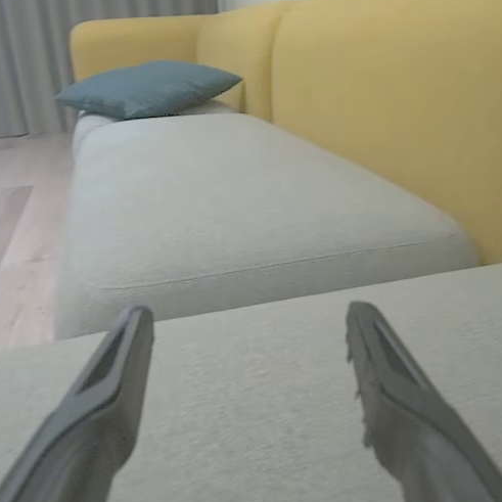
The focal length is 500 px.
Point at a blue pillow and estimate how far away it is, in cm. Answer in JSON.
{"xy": [149, 87], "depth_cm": 158.6}
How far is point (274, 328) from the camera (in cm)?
39.7
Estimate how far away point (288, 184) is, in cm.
77.8
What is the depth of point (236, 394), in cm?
31.7
